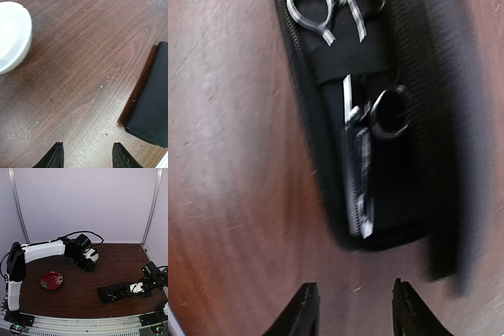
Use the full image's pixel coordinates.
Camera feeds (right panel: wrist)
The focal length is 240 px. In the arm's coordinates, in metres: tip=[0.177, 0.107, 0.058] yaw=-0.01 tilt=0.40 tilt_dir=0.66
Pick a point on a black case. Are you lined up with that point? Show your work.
Black case: at (404, 161)
Where the gripper would land: (329, 242)
Gap right in the picture: about 0.047 m
Gap up in the picture: about 0.048 m
Picture right, in the arm's axes = (cos(yaw), sin(yaw)) = (cos(-0.01), sin(-0.01)) = (1.000, -0.010)
Picture up, in the arm's axes = (-sin(yaw), cos(yaw)) = (0.010, 1.000)
Move = gap right * picture right + gap up * picture up = 0.047 * (1.000, -0.010) + 0.048 * (0.010, 1.000) = (0.047, 0.048) m
New position = tip + move = (0.177, 0.107) + (0.047, 0.048) = (0.224, 0.155) m
Distance to move = sqrt(0.047^2 + 0.048^2) = 0.067 m
Lined up (within 0.02 m)? 0.067 >= 0.02, so no
